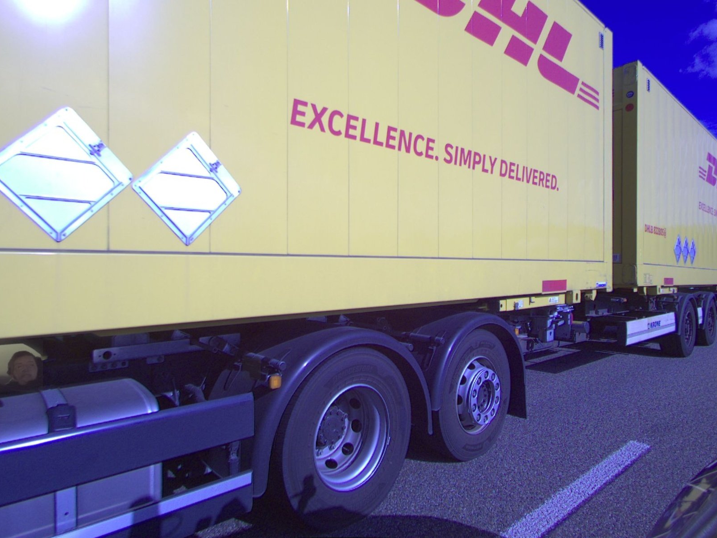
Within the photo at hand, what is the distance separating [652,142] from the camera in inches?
241

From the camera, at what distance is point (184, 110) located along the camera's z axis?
1848 millimetres

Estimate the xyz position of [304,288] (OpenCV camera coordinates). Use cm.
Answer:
(-28, 10, 226)

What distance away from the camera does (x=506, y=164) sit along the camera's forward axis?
11.8 feet

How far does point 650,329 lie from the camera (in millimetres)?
6309

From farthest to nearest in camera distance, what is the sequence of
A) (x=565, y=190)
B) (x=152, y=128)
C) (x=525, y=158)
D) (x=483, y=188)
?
(x=565, y=190), (x=525, y=158), (x=483, y=188), (x=152, y=128)

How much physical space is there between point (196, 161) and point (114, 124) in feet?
1.14

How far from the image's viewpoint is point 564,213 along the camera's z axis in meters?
4.28

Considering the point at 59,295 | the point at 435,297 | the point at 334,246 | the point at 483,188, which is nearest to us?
the point at 59,295

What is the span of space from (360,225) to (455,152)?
1.04 meters

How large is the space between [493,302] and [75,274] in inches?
121

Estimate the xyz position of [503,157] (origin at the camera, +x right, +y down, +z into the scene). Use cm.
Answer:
(114, -85, 355)

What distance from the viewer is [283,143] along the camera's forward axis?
2179 millimetres

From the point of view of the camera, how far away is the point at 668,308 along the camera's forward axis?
304 inches

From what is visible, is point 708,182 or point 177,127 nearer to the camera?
point 177,127

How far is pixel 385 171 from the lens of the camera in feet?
8.74

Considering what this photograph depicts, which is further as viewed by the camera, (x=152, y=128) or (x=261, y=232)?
(x=261, y=232)

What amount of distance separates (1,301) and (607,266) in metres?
5.28

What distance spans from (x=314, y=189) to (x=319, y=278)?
45 cm

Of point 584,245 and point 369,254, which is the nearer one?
point 369,254

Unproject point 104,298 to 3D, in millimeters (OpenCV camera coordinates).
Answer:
(-967, 107, 1663)

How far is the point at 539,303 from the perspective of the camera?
408 cm

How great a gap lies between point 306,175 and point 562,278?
2.98 meters
